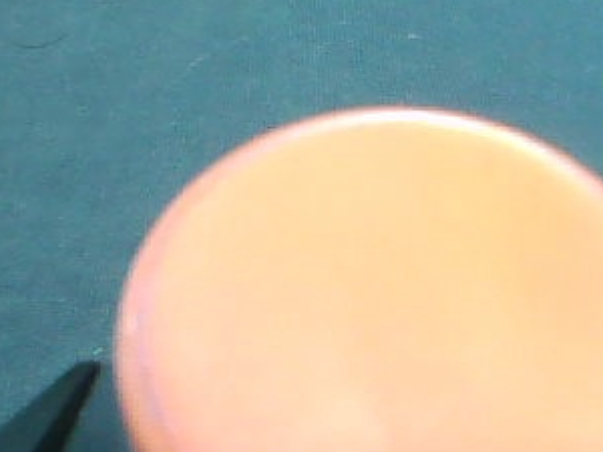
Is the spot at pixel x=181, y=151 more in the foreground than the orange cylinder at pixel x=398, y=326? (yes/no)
no
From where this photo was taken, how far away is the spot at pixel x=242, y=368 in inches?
Roughly 3.2 inches.
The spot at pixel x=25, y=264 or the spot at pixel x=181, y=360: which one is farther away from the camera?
The spot at pixel x=25, y=264 sits farther back.
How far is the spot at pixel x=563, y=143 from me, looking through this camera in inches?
Approximately 22.1 inches.
